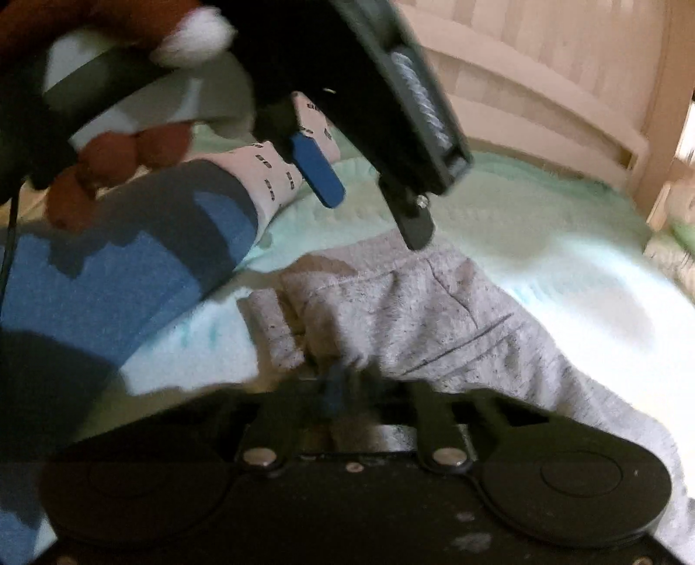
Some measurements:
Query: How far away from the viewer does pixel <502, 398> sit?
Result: 7.8cm
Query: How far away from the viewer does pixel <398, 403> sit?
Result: 8.9cm
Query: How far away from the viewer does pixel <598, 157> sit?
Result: 64.9cm
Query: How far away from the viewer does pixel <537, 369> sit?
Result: 15.2cm
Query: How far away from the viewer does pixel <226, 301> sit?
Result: 18.9cm
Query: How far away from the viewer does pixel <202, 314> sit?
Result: 17.7cm
